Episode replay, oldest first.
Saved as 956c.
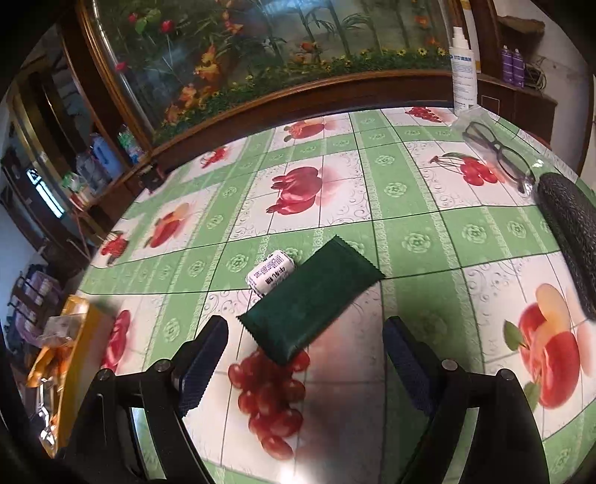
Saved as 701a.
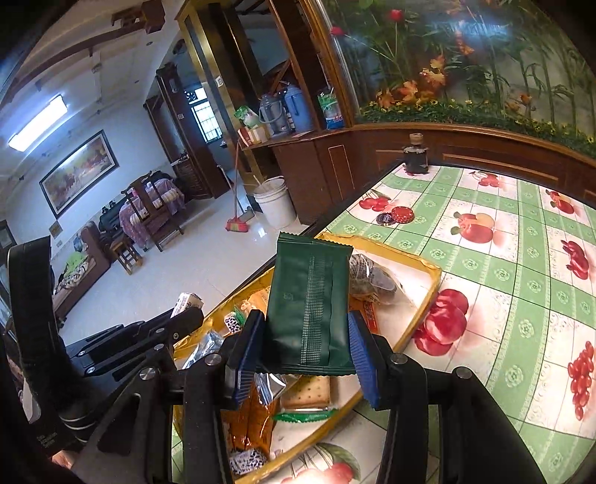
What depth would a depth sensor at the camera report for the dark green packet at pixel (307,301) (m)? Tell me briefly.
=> Estimated at 0.124 metres.
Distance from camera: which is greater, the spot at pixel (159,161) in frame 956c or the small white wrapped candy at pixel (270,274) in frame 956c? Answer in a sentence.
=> I think the spot at pixel (159,161) in frame 956c.
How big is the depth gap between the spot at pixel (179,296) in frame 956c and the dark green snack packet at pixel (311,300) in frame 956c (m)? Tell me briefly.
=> by 0.052 metres
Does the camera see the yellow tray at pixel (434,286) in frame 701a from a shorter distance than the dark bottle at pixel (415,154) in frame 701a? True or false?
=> True
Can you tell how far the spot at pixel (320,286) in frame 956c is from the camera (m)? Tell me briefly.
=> About 0.148 metres.
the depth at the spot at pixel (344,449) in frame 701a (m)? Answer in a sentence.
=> The camera is 0.142 metres from the spot at pixel (344,449) in frame 701a.
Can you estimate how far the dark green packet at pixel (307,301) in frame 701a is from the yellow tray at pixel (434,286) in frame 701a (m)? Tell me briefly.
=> Roughly 0.143 metres.
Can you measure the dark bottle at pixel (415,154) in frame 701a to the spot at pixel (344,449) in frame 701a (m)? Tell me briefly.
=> approx 0.550 metres
